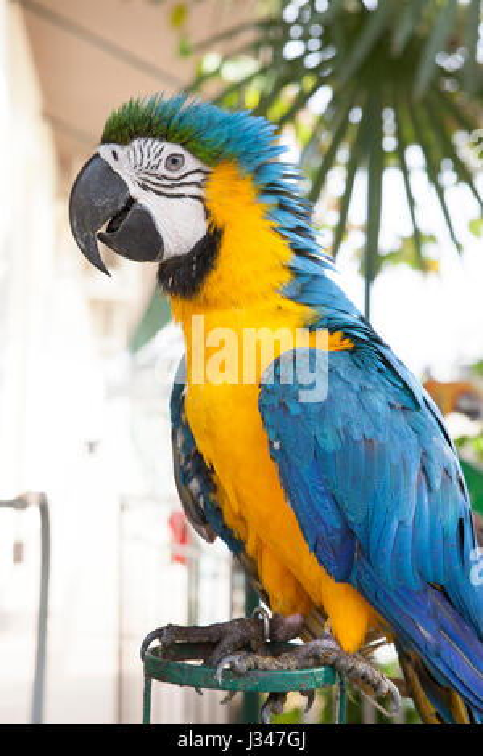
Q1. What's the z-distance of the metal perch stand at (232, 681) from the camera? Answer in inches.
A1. Relative to the camera, the metal perch stand at (232, 681) sits at a depth of 30.1in.

